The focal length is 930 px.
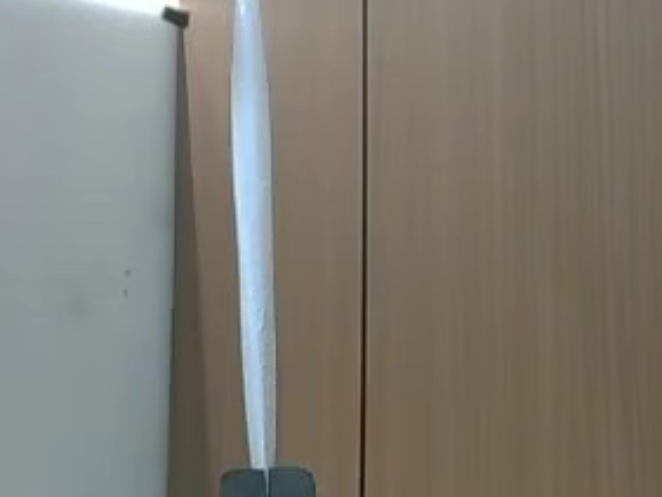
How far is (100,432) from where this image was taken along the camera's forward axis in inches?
26.40

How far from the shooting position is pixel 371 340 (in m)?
0.49

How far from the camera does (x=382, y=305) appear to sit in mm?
483

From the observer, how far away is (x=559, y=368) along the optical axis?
1.248 ft

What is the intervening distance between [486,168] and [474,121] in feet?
0.08

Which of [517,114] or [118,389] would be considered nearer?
[517,114]

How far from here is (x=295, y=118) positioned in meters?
0.57

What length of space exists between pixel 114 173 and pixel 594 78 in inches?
15.92

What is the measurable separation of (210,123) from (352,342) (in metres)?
0.24

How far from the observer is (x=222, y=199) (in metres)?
0.65

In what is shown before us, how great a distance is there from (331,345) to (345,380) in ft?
0.08

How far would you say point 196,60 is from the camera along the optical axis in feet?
2.29

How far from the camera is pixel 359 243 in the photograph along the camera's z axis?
1.660 ft

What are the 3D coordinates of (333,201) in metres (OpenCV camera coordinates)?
(0.000, -0.026, 0.529)

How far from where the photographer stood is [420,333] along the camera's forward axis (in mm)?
456

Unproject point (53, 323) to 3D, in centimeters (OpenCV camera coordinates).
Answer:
(-20.3, 5.5, 65.5)

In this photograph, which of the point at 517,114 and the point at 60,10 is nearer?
the point at 517,114

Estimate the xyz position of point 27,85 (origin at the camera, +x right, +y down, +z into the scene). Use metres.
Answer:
(-0.219, -0.118, 0.651)

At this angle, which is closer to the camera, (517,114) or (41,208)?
(517,114)

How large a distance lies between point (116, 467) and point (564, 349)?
409 mm

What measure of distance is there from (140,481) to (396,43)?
387 mm
